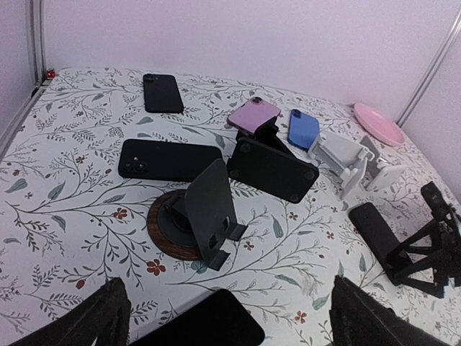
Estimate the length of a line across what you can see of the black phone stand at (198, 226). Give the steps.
Physical span ~ 9.0 cm
Edges: (163, 250), (233, 204)
Span in pixels = sqrt((233 - 163)**2 + (250 - 204)**2) = 84 px
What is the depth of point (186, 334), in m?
0.183
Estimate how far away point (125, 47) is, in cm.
47.2
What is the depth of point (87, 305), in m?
0.066
